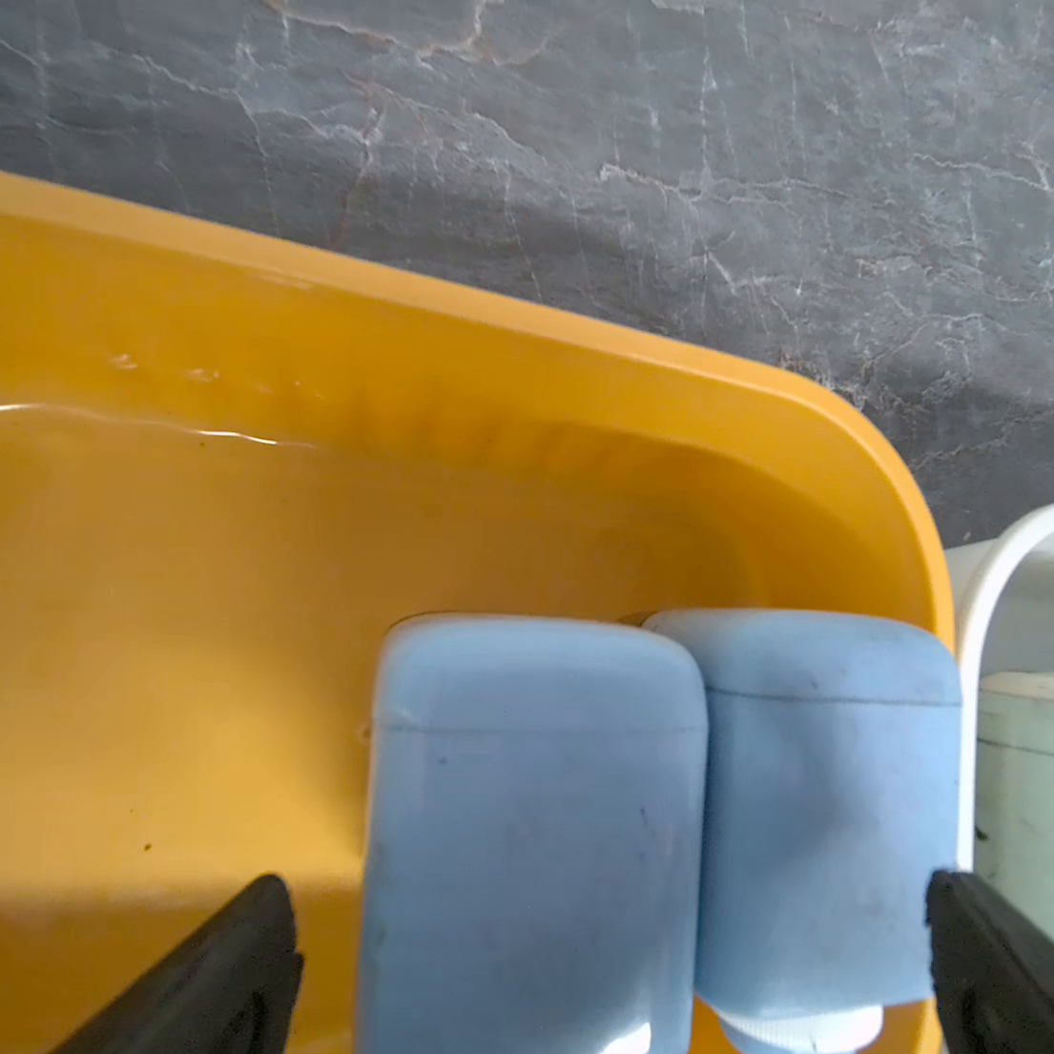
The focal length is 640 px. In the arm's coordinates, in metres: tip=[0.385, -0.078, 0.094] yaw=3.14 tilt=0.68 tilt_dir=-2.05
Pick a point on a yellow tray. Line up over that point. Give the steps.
Yellow tray: pixel (95, 455)
Going straight down, the gripper lands at: (604, 917)
Gap right in the image ≈ -0.093 m
Gap up in the image ≈ 0.077 m
Image right, in the arm's axes = (cos(yaw), sin(yaw)) = (cos(3.14), sin(3.14)) = (-1.000, 0.002)
Image up, in the arm's axes = (-sin(yaw), cos(yaw)) = (-0.002, -1.000)
Move = gap right · image right + gap up · image up = -0.093 · (-1.000, 0.002) + 0.077 · (-0.002, -1.000) = (0.093, -0.077) m
New position = tip + move = (0.385, -0.078) + (0.093, -0.077) = (0.478, -0.155) m
Length of the move = √(0.093² + (-0.077)²) = 0.121 m
Lined up already (within 0.02 m)? 0.121 ≥ 0.02, so no
